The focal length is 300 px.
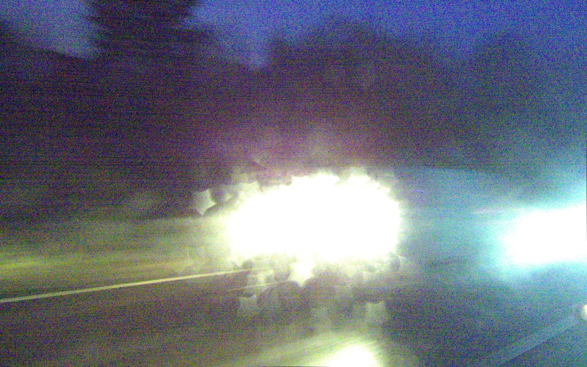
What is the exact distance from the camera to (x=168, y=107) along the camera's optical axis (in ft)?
38.0

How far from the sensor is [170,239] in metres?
7.66

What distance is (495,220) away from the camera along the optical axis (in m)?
5.77

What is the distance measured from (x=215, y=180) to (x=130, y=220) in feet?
11.2

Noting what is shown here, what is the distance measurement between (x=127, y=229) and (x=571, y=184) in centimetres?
3455

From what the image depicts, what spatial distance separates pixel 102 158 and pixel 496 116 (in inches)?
1167

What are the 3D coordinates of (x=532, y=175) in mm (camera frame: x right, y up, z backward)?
(18982, 797, -24162)

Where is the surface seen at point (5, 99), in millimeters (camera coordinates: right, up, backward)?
(-9240, 2641, -9595)

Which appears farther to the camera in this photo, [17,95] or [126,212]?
[17,95]

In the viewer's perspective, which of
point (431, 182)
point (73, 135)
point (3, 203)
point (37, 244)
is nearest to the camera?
point (431, 182)

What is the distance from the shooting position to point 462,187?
5.39 m

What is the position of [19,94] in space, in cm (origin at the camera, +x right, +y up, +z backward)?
(-945, 301, -1031)

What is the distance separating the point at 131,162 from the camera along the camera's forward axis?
34.1ft

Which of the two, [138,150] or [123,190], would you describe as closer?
[123,190]

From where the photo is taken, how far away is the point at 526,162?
23.1 meters

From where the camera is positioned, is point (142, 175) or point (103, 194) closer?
point (103, 194)

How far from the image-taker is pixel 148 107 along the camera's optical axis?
37.9 ft

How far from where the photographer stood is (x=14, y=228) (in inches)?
281

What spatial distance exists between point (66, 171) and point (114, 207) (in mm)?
2255

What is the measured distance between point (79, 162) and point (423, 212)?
10189mm

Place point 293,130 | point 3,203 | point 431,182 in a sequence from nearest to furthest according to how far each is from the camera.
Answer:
point 431,182
point 3,203
point 293,130

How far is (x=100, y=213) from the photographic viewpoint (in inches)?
310

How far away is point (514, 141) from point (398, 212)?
873 inches
